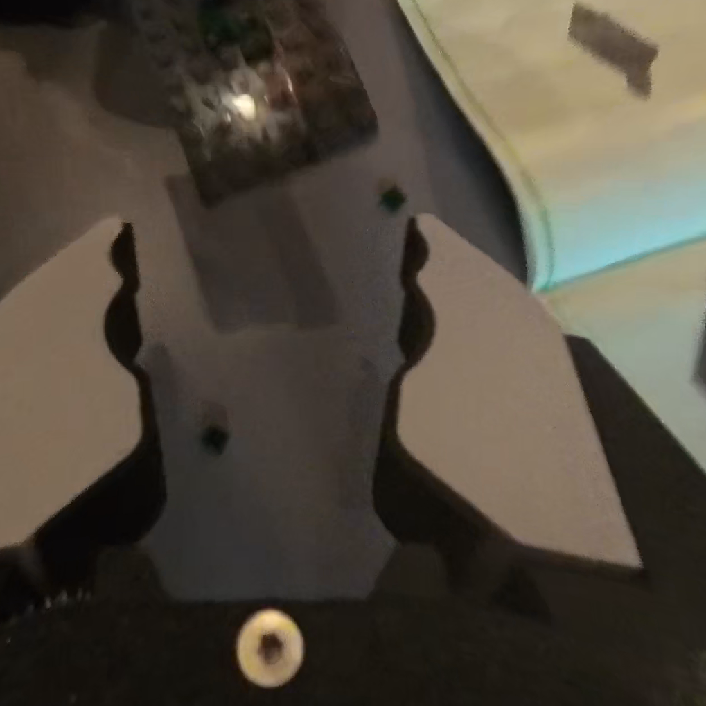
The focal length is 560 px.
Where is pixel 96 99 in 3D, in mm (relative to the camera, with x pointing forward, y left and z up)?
(198, 104, 102)

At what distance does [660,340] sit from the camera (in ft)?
0.843

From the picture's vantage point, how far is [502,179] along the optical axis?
25.0 cm

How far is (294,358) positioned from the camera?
0.213 metres

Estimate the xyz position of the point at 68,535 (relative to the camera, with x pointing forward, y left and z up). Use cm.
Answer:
(6.5, 3.3, -2.1)

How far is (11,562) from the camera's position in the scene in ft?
0.198

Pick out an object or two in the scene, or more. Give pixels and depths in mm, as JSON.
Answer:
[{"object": "desk", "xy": [8, 139], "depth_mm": 187}]

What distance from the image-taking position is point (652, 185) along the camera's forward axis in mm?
246

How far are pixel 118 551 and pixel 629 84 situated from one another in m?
0.283

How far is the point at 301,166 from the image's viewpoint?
139 millimetres

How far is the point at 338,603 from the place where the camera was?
0.191 feet

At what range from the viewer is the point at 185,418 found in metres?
0.198
